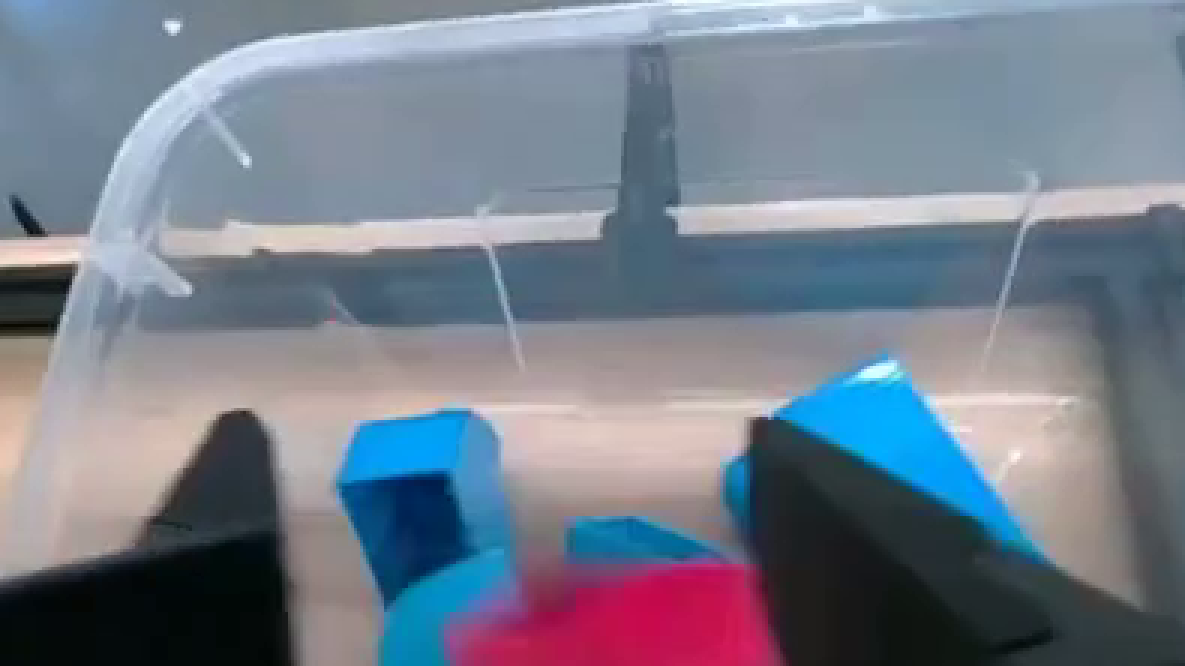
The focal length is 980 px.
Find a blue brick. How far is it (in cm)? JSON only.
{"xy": [418, 484], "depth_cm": 24.5}
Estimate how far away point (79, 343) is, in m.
0.178
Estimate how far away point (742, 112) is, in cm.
20.8
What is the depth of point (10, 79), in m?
1.737
